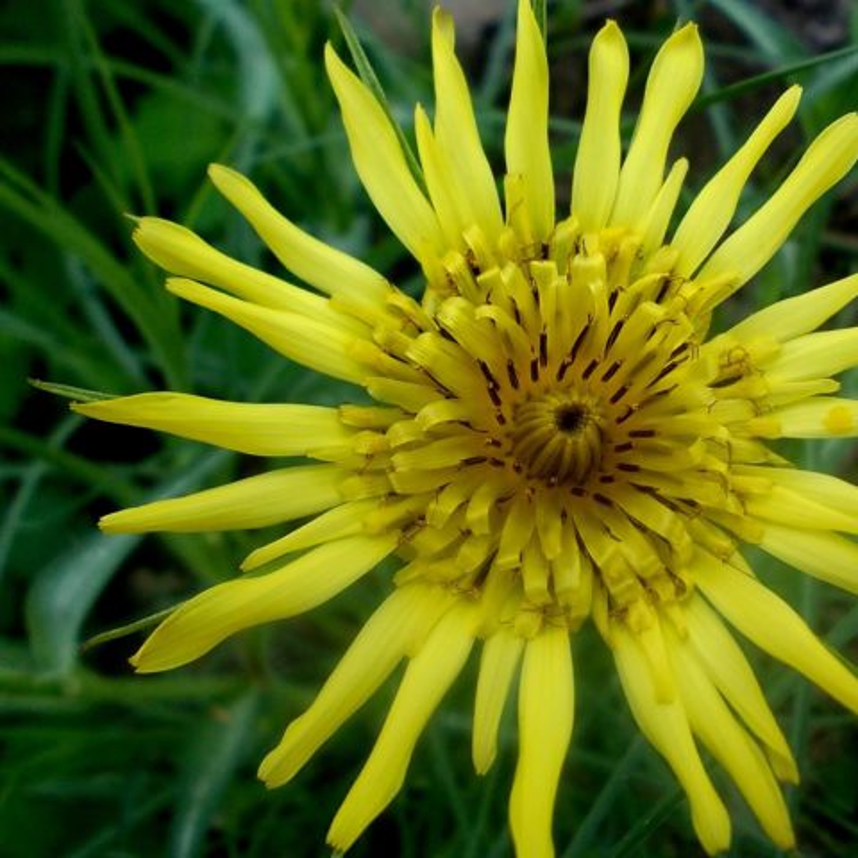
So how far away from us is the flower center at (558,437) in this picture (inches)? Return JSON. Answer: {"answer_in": 4.6}
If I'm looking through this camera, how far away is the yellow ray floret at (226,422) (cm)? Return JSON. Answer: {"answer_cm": 11.0}
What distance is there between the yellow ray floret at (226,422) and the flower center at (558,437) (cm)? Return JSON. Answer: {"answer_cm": 2.1}
